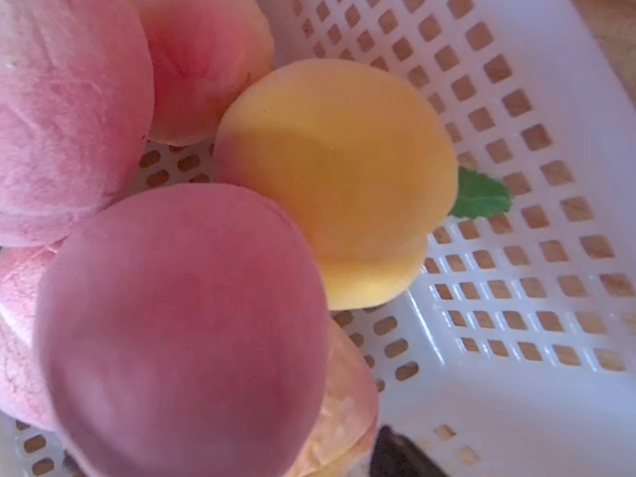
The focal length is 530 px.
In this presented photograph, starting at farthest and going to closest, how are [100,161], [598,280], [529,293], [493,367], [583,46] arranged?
[493,367], [529,293], [598,280], [583,46], [100,161]

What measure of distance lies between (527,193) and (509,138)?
17 mm

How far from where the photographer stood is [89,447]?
10.5cm

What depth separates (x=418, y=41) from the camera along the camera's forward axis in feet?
0.594

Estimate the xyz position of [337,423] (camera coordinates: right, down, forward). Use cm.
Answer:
(0.3, 5.4, 18.6)

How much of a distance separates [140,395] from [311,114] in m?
0.092

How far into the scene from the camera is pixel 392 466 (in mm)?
100

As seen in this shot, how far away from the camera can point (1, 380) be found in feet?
0.510

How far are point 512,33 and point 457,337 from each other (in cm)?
12.1

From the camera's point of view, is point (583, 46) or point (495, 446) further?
point (495, 446)

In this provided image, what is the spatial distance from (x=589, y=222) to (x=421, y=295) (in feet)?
0.288

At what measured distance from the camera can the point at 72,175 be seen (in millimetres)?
122

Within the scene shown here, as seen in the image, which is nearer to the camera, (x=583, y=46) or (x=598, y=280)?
(x=583, y=46)

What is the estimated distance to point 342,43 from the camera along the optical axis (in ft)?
0.688

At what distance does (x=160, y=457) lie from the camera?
104 mm

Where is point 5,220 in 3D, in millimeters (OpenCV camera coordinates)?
(-81, -3, 122)

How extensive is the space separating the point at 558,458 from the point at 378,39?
137mm

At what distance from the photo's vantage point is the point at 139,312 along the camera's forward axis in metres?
0.105

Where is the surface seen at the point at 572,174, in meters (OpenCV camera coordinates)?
(0.063, -0.017, 0.166)

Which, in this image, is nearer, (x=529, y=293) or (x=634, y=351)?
(x=634, y=351)

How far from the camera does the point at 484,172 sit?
188 millimetres

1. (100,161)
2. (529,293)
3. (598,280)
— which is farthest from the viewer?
(529,293)

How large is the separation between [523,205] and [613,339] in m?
0.040
